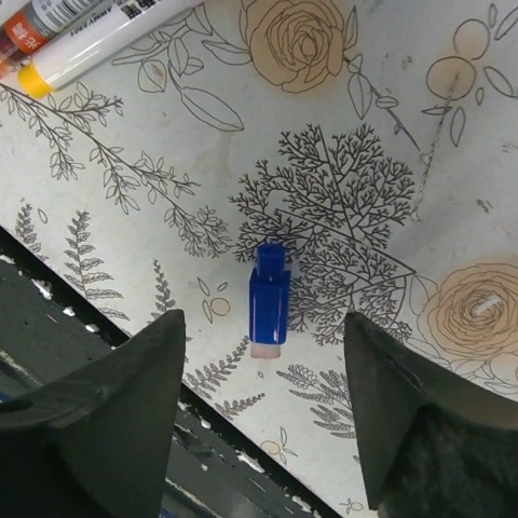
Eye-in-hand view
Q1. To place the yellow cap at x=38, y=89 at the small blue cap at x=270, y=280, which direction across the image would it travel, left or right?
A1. right

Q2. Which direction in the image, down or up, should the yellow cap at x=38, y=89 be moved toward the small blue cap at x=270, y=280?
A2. down

